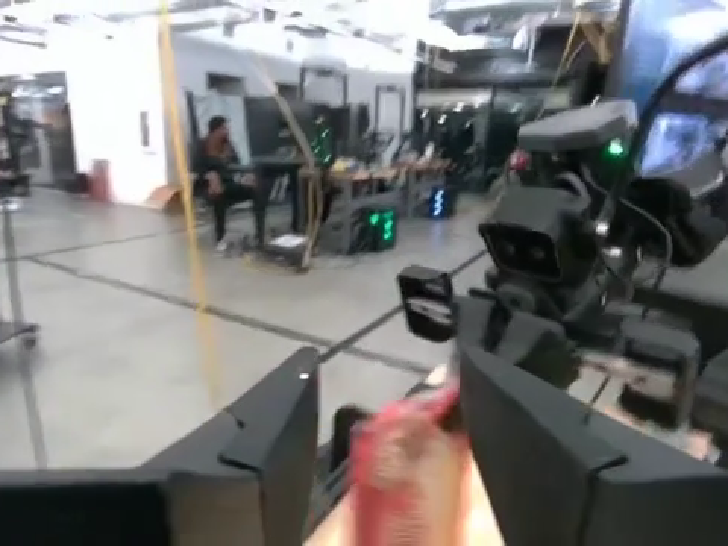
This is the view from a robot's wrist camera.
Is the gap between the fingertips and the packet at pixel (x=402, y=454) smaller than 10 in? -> Yes
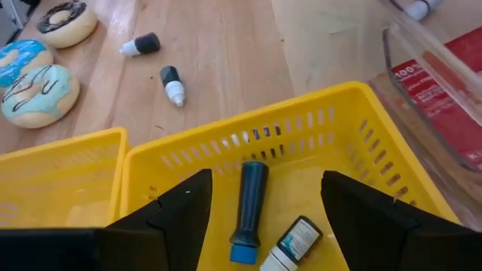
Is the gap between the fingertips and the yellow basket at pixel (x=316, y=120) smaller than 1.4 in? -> No
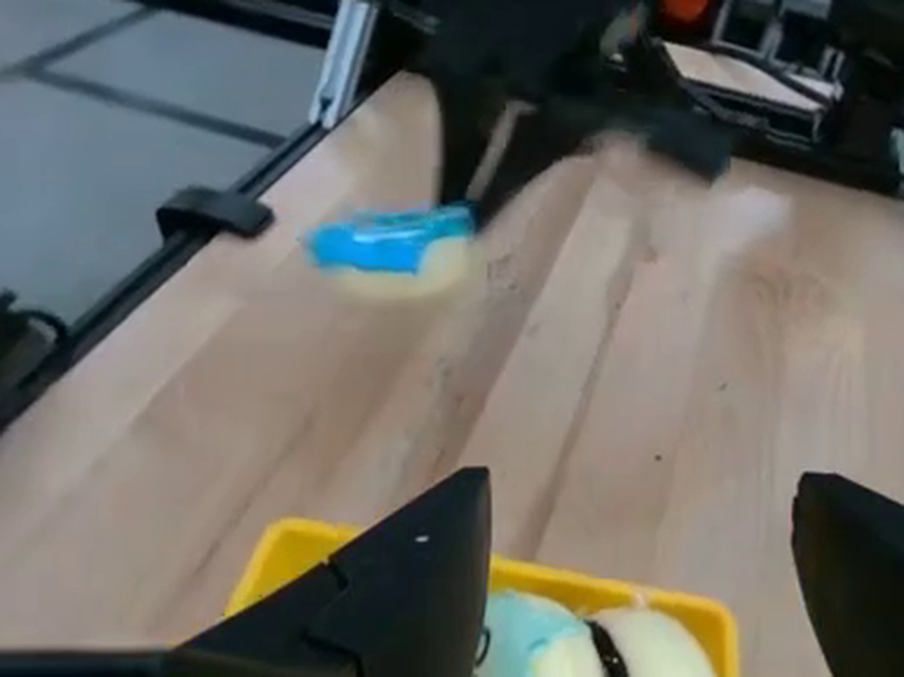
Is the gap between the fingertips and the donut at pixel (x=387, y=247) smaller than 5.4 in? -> No
